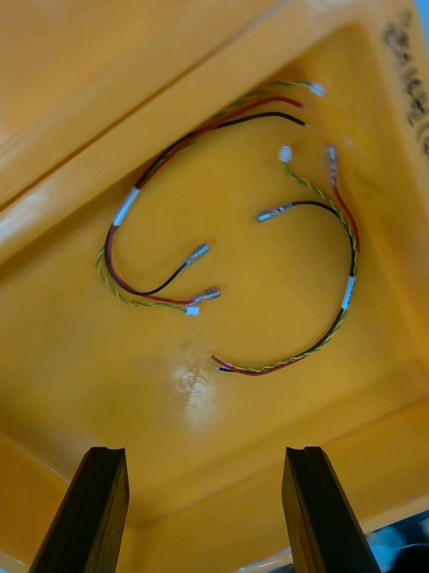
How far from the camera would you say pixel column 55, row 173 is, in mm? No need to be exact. 128
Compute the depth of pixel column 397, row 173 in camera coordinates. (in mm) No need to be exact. 154
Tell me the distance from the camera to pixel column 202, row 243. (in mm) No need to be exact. 213
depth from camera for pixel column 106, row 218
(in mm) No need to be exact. 201
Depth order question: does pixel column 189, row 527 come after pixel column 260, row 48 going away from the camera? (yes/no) Yes
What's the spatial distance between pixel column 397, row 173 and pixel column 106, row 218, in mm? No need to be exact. 149
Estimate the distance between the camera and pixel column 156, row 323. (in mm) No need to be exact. 235
